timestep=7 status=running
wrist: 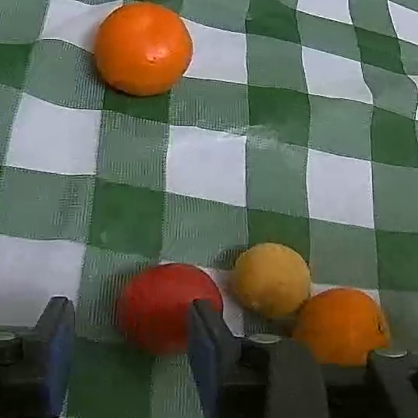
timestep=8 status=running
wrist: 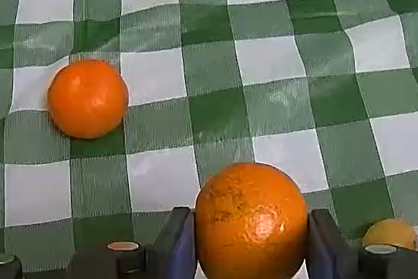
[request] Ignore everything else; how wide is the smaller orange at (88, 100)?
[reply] My estimate is 0.040 meters.
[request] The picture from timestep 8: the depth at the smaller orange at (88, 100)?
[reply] It's about 0.261 meters away.
